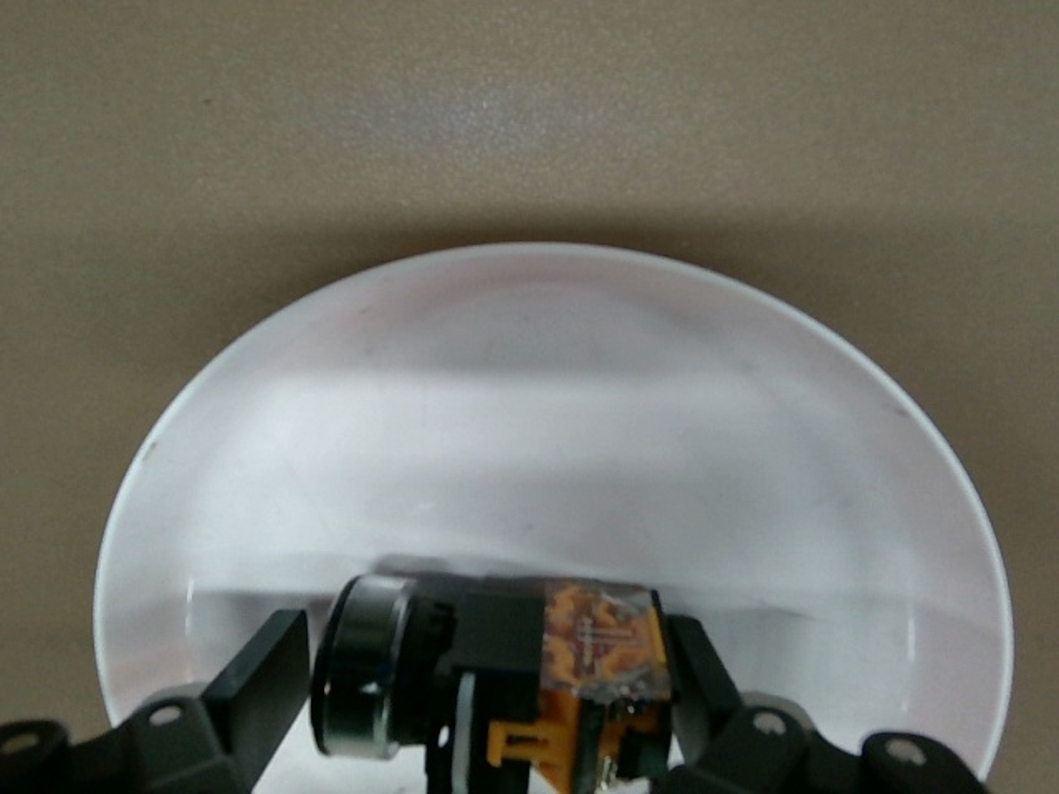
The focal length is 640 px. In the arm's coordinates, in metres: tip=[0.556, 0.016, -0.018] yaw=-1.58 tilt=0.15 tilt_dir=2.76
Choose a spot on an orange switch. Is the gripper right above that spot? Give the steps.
Orange switch: at (546, 664)
Spot straight below the gripper: (491, 632)
Error right in the image ≈ 0.015 m
Error up in the image ≈ 0.022 m (measured in the arm's xy plane; from this camera angle, the point appears below the landing spot)
Image right, in the arm's axes = (cos(yaw), sin(yaw)) = (cos(-1.58), sin(-1.58)) = (-0.009, -1.000)
Image up, in the arm's axes = (-sin(yaw), cos(yaw)) = (1.000, -0.009)
Move = error right * image right + error up * image up = 0.015 * (-0.009, -1.000) + 0.022 * (1.000, -0.009) = (0.022, -0.015) m
Goal = tip + move = (0.556, 0.016) + (0.022, -0.015) = (0.578, 0.001) m
Length of the move = sqrt(0.022^2 + (-0.015)^2) = 0.027 m
Lined up (within 0.02 m)? 0.027 >= 0.02, so no
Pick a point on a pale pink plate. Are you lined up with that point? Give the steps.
Pale pink plate: at (546, 381)
Spot straight below the gripper: (491, 632)
Error right in the image ≈ 0.014 m
Error up in the image ≈ 0.069 m
Image right, in the arm's axes = (cos(yaw), sin(yaw)) = (cos(-1.58), sin(-1.58)) = (-0.009, -1.000)
Image up, in the arm's axes = (-sin(yaw), cos(yaw)) = (1.000, -0.009)
Move = error right * image right + error up * image up = 0.014 * (-0.009, -1.000) + 0.069 * (1.000, -0.009) = (0.069, -0.015) m
Goal = tip + move = (0.556, 0.016) + (0.069, -0.015) = (0.625, 0.001) m
Length of the move = sqrt(0.069^2 + (-0.015)^2) = 0.071 m
Lined up (within 0.02 m)? 0.071 >= 0.02, so no
